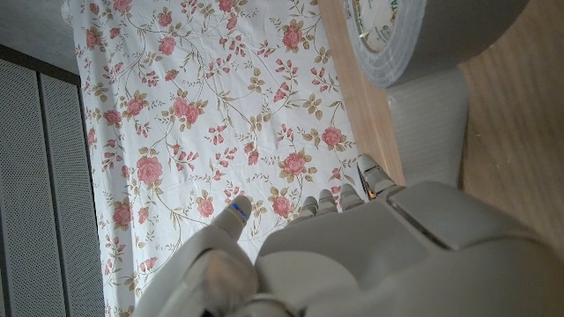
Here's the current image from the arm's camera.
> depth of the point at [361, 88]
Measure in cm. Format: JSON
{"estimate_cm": 36.3}
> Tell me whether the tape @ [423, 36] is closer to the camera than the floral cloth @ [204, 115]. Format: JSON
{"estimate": true}
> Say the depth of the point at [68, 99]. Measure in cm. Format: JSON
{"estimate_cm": 99.6}
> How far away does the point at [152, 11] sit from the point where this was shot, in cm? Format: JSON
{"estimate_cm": 64.5}
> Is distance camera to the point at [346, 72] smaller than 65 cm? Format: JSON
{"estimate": true}
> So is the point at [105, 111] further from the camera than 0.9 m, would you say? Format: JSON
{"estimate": false}
